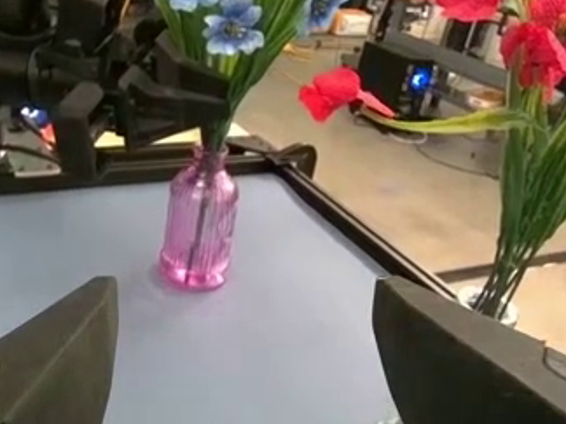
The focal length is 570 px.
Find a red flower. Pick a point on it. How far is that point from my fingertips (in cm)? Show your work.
Where the fingertips would meet: pixel (264, 307), depth ≈ 10.9 cm
Red flower: pixel (533, 51), depth ≈ 19.3 cm
Forward = object depth − fingertip depth = 19.3 − 10.9 = 8.4 cm
Right of the fingertips ≈ 10.0 cm
Down from the fingertips ≈ -7.3 cm
Total distance = √(forward² + right² + down²) = √(8.4² + 10.0² + (-7.3)²) = 15.0 cm
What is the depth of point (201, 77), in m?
0.386
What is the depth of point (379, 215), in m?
2.746
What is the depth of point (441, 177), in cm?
329.5
